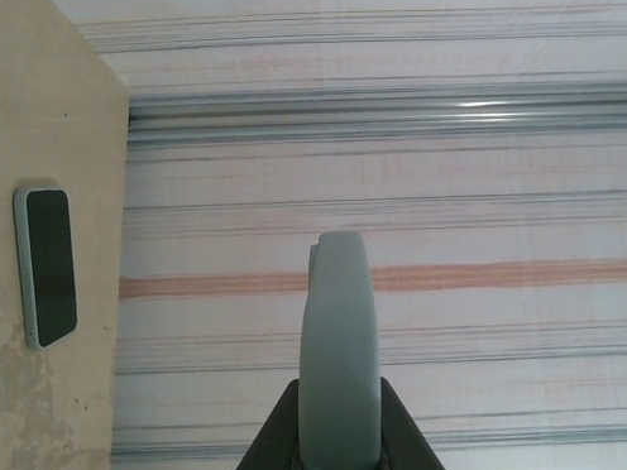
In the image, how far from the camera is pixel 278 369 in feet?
2.278

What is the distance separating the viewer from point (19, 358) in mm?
443

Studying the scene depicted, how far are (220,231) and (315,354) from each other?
0.671m

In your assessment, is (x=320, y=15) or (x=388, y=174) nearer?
(x=320, y=15)

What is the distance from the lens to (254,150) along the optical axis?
2.472 feet

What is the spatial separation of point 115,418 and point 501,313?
1.843ft

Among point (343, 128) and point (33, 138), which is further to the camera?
point (343, 128)

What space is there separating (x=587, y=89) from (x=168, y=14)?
58.8 cm

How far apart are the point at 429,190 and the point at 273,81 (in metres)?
0.276

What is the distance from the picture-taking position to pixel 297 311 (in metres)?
0.708

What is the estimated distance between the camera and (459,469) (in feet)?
2.174

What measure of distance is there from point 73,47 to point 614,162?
0.758 m

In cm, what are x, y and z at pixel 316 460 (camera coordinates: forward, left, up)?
(7.1, 0.0, -3.3)

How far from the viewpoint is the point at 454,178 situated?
0.737m

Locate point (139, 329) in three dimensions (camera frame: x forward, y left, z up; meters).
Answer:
(0.710, 0.248, -0.134)

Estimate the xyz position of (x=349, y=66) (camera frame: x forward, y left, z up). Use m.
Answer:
(0.652, -0.048, 0.224)

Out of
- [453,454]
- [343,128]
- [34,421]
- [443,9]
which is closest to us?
[34,421]

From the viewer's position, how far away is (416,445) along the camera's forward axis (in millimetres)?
71

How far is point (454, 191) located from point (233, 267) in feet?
1.139

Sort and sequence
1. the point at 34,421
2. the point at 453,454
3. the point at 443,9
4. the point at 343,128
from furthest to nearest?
the point at 343,128 → the point at 453,454 → the point at 443,9 → the point at 34,421

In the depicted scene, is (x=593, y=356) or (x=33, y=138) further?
(x=593, y=356)

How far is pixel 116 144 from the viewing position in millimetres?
660

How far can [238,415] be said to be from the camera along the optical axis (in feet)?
2.245
